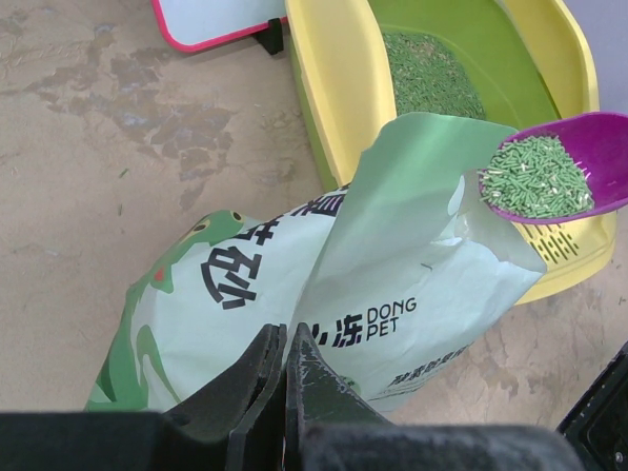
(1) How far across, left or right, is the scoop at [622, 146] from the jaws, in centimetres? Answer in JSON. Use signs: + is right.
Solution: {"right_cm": 19.3}
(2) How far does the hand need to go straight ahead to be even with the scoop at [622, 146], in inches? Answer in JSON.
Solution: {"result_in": 5.8}
